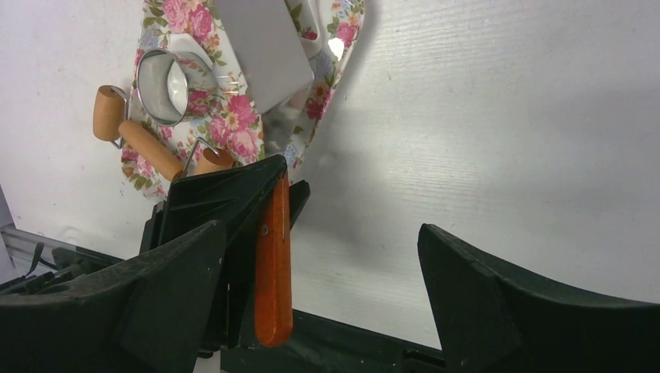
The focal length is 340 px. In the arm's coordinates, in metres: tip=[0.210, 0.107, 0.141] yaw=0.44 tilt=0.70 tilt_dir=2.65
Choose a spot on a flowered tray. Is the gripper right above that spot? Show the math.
Flowered tray: pixel (232, 126)
Where the gripper would land: (402, 158)
Error right in the picture ~ -0.168 m
Error up in the picture ~ 0.015 m
Picture right, in the arm's axes = (cos(yaw), sin(yaw)) = (cos(0.44), sin(0.44)) = (0.905, 0.426)
Picture up, in the arm's axes = (-sin(yaw), cos(yaw)) = (-0.426, 0.905)
Move = error right * picture right + error up * picture up = -0.168 * (0.905, 0.426) + 0.015 * (-0.426, 0.905) = (-0.158, -0.058) m
Goal = tip + move = (0.210, 0.107) + (-0.158, -0.058) = (0.052, 0.049) m
Length of the move = sqrt((-0.158)**2 + (-0.058)**2) = 0.168 m
Lined up (within 0.02 m)? 0.168 >= 0.02, so no
